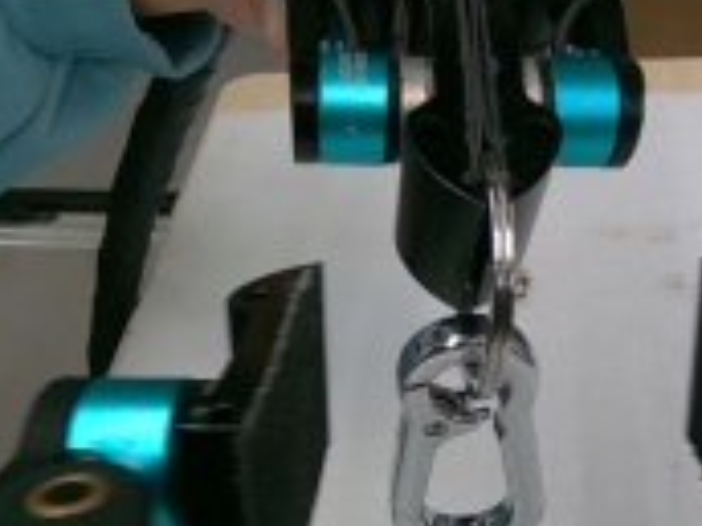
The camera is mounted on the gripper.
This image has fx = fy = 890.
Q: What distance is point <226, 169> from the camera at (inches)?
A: 19.9 inches.
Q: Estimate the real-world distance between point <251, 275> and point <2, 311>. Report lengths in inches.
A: 47.8 inches.
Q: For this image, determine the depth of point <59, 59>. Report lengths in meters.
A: 0.298 meters.
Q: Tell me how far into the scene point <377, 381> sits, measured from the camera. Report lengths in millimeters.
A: 359 millimeters.
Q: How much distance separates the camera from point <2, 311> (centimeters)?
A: 151.4 centimeters.
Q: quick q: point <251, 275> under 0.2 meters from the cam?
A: No.
